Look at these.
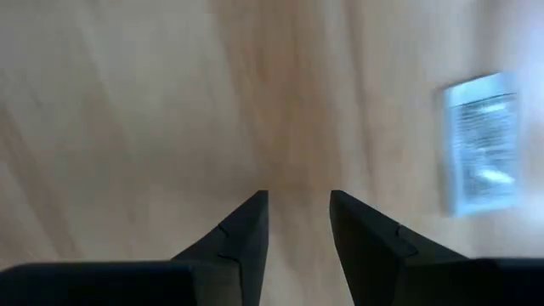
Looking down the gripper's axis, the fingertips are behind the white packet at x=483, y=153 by 19 mm.
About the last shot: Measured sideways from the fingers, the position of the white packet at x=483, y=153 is 82 mm to the right.
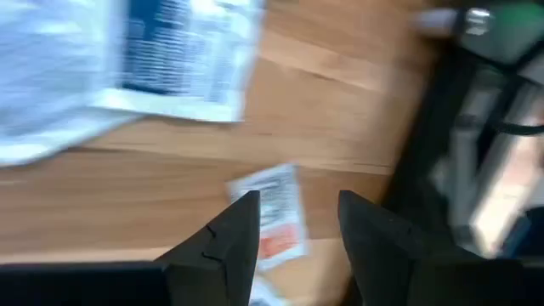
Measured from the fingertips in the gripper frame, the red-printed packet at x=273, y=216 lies 12 mm to the left, 28 mm down and 30 mm forward.
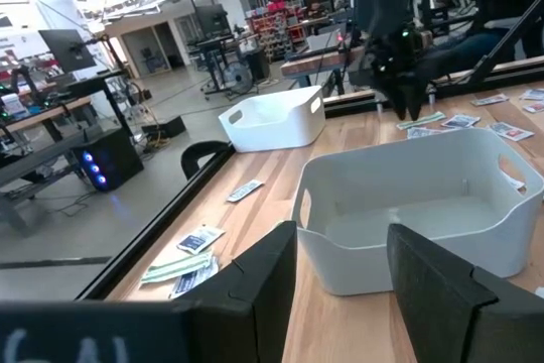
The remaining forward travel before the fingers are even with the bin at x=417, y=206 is 251 mm.
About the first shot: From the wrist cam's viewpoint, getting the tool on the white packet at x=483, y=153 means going up.
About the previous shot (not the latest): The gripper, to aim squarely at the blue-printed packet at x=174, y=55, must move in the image up.
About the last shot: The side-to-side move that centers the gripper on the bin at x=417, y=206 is 103 mm to the right.
